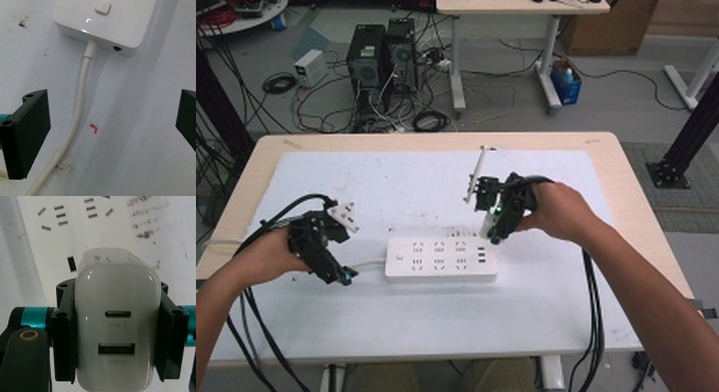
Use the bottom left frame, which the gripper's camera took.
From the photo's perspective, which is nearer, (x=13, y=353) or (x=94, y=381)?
(x=13, y=353)

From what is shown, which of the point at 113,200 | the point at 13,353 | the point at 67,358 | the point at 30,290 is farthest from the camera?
the point at 30,290

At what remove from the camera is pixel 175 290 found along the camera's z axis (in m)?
0.239

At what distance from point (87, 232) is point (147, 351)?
0.412 ft

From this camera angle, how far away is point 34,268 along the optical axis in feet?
0.706

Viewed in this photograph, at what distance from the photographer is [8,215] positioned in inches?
8.03

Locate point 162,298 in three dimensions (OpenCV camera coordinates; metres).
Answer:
(0.026, 0.002, 0.094)

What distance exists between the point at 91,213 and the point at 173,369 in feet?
0.464

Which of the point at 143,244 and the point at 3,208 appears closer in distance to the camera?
the point at 3,208

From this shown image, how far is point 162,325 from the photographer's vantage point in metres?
0.086

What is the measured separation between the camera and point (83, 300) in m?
0.083

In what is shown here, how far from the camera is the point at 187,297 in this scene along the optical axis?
0.242 meters

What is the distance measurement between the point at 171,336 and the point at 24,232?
17.3 cm

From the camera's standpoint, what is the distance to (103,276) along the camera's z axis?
0.266ft

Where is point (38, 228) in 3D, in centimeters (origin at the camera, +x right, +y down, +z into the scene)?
(-4.8, -5.4, 18.3)

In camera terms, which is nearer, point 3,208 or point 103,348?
point 103,348

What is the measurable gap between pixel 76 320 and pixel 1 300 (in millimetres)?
153

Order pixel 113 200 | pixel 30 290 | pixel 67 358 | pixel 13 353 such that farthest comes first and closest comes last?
1. pixel 30 290
2. pixel 113 200
3. pixel 67 358
4. pixel 13 353

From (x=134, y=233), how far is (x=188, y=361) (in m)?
0.148

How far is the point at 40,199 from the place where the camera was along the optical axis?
179 mm

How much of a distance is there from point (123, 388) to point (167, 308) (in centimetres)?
3.7

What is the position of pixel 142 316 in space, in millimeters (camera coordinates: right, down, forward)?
(16, 8, 86)

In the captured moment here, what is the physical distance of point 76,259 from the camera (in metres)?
0.191
